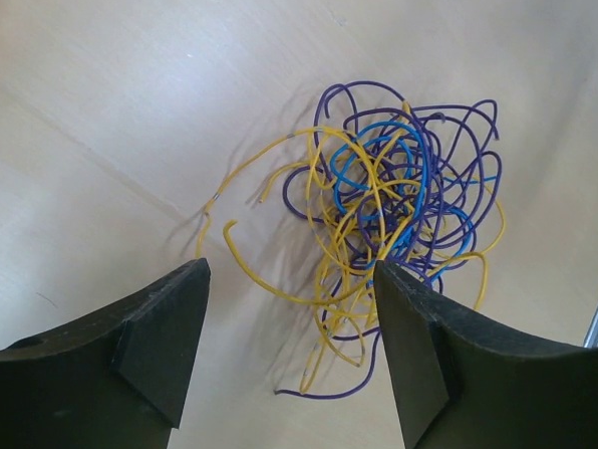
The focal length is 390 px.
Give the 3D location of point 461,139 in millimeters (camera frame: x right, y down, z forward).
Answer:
(109, -58, 262)

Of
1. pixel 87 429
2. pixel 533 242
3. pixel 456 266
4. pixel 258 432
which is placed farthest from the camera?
pixel 533 242

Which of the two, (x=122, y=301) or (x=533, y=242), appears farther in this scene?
(x=533, y=242)

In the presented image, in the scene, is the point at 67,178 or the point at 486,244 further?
the point at 486,244

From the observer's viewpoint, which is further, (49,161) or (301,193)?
(301,193)

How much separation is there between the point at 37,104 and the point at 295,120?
0.11 meters

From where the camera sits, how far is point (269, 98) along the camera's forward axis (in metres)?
0.20

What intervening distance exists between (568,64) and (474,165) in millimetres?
146

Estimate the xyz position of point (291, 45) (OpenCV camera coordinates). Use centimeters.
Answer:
(-0.4, -9.3, 20.4)

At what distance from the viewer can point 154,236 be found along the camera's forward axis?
0.18 m

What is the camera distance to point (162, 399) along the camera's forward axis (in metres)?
0.10

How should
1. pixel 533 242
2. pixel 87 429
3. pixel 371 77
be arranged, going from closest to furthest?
pixel 87 429 < pixel 371 77 < pixel 533 242

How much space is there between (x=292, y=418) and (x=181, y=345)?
0.395ft

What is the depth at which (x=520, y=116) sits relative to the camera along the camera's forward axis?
0.947 ft

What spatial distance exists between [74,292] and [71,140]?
63 mm

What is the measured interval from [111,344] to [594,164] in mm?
399

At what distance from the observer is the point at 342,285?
217 millimetres

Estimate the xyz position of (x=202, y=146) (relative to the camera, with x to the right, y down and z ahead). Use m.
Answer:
(-0.046, -0.037, 0.185)

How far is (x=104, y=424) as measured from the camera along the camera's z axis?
7.4 cm

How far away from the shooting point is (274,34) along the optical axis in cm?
20.0

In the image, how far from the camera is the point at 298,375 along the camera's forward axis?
21.2cm

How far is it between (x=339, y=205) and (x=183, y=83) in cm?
9.8

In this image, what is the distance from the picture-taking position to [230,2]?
189 millimetres
